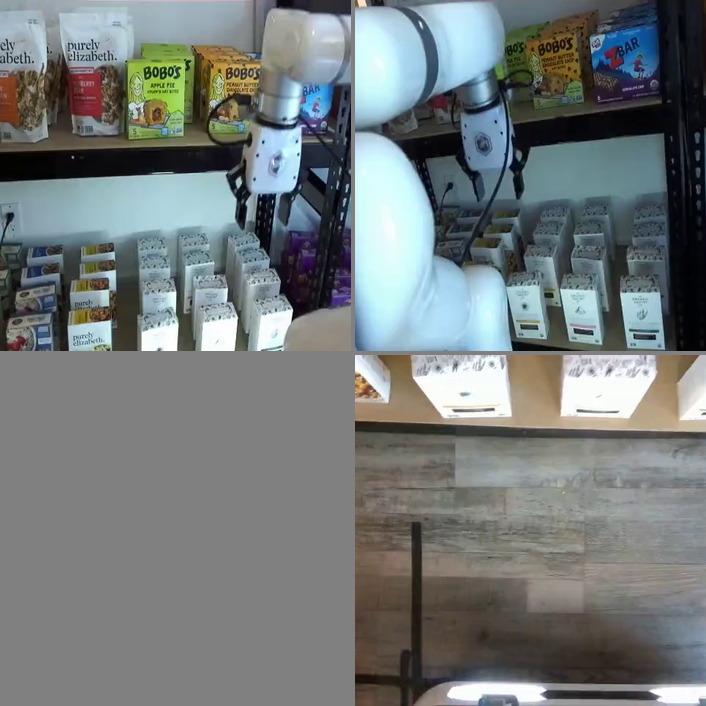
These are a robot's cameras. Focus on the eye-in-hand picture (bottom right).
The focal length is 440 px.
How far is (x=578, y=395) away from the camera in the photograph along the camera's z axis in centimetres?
65.8

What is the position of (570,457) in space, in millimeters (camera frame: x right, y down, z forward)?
(76, -140, 843)

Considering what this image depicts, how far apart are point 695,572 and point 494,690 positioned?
0.47 meters

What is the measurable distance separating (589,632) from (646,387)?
442mm

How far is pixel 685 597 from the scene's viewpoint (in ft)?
2.69

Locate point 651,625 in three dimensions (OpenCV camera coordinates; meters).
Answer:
(0.226, 0.177, 0.818)

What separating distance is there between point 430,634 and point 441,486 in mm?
281

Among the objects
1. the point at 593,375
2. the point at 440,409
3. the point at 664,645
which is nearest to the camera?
the point at 593,375

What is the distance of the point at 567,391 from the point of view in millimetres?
651

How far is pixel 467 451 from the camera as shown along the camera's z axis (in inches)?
33.49

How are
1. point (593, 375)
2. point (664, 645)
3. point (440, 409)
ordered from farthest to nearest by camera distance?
point (664, 645), point (440, 409), point (593, 375)

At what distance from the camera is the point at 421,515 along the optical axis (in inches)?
33.28

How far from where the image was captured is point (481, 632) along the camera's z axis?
2.721 feet

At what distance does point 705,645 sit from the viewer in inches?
32.00

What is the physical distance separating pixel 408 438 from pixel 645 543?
49.4 centimetres

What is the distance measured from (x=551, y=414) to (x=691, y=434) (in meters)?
0.26

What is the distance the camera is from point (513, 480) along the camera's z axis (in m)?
0.84

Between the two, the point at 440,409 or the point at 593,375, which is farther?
the point at 440,409

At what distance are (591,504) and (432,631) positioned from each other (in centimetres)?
38.4

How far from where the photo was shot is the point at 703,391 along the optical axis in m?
0.64

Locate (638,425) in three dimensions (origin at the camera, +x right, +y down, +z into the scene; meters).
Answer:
(0.188, -0.184, 0.771)

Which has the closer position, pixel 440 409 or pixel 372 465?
pixel 440 409
